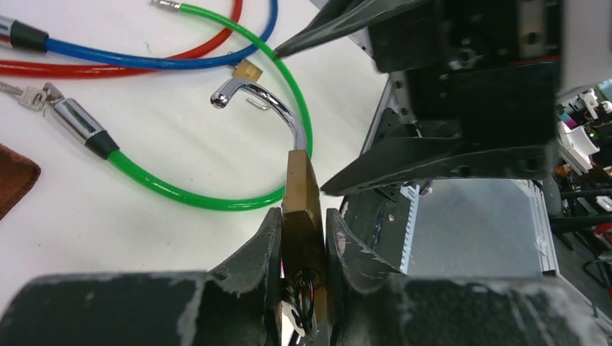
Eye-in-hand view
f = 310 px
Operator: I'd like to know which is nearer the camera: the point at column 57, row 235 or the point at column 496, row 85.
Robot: Going with the point at column 496, row 85.
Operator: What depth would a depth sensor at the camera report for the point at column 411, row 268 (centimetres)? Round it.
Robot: 45 cm.
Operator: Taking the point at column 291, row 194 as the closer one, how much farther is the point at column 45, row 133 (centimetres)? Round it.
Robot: The point at column 45, row 133 is 14 cm farther back.
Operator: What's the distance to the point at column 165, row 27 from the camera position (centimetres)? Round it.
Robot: Close to 39 cm.
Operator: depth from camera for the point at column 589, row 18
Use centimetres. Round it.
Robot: About 14 cm from the camera.
